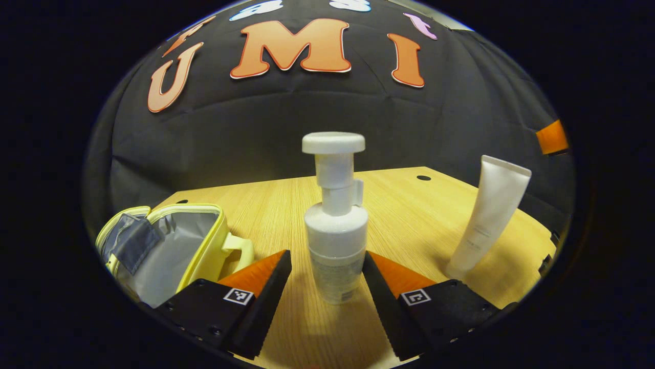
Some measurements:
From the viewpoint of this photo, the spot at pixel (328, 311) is 13.5 centimeters away.
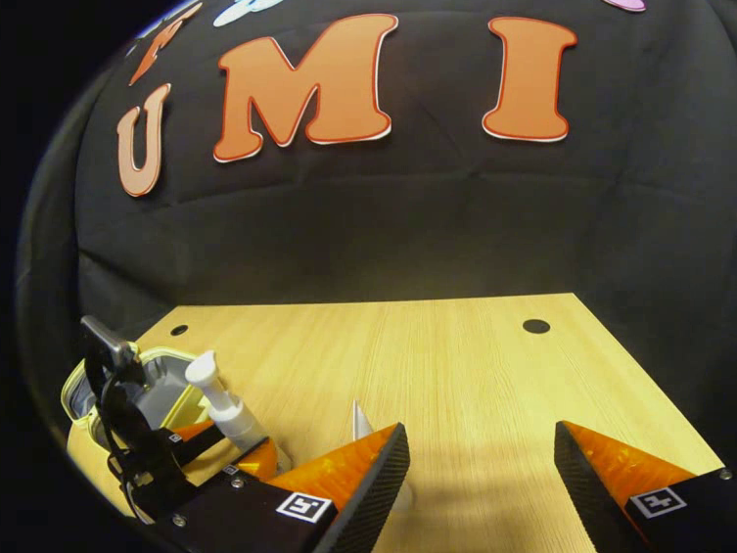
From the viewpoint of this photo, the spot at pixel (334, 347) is 56.2 centimeters away.
